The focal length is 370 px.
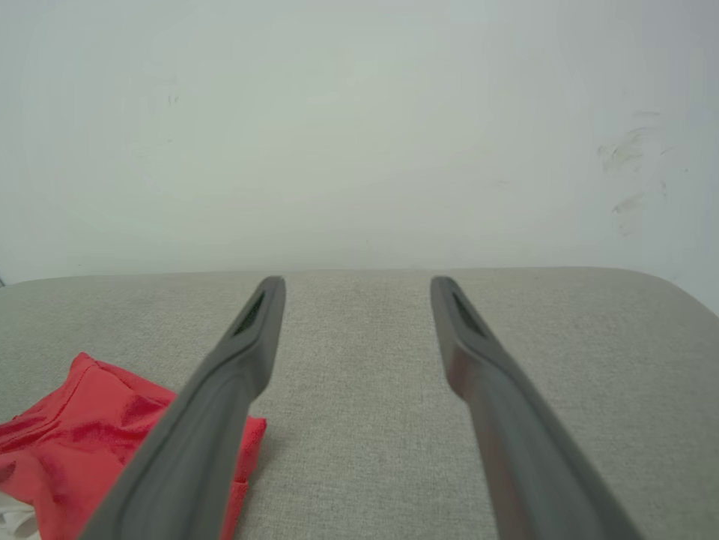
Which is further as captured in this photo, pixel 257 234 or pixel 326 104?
pixel 257 234

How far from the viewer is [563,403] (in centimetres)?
29.5

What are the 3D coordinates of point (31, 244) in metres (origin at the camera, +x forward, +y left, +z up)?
(0.826, 0.775, 0.059)

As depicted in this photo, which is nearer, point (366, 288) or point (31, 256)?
point (366, 288)

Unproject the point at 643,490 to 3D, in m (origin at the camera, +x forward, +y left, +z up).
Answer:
(0.234, -0.186, -0.144)

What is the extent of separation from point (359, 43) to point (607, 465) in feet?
1.908

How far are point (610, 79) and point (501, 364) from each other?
0.628 m

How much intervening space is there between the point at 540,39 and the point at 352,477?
595 millimetres

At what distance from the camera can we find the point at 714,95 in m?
0.509

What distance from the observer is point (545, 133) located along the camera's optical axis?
56.5 cm

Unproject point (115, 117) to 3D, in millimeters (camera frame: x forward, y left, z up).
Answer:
(643, 444, 278)

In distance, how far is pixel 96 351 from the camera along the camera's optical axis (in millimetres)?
402

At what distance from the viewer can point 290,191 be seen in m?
0.665

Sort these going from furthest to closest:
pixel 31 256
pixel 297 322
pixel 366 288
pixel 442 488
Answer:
pixel 31 256, pixel 366 288, pixel 297 322, pixel 442 488

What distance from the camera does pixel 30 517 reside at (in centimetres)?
24.8

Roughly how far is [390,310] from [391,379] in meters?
0.111

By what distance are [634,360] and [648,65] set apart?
44.0cm

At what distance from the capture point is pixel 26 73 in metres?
0.623

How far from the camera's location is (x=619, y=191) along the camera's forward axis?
0.592 meters

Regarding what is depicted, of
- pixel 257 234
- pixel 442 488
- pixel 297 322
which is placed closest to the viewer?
pixel 442 488

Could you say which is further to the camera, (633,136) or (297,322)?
(633,136)

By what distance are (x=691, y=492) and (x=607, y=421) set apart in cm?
6.3

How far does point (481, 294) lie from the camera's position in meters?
0.443
